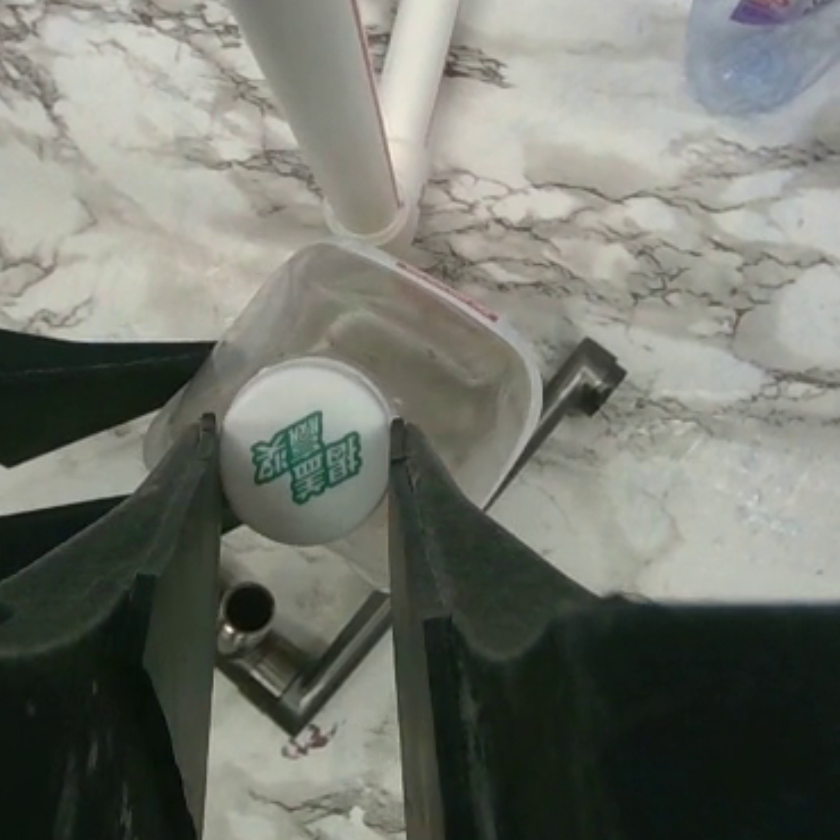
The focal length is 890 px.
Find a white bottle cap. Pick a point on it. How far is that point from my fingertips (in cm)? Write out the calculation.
Where the fingertips would meet: pixel (314, 448), depth ≈ 14.9 cm
White bottle cap: pixel (305, 427), depth ≈ 14.3 cm
Forward = object depth - fingertip depth = 14.3 - 14.9 = -0.6 cm
Right of the fingertips ≈ -0.1 cm
Down from the fingertips ≈ -0.4 cm
Distance = sqrt(forward^2 + right^2 + down^2) = sqrt((-0.6)^2 + (-0.1)^2 + (-0.4)^2) = 0.7 cm
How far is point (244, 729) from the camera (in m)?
0.36
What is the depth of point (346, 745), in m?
0.36
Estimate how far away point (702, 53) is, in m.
0.33
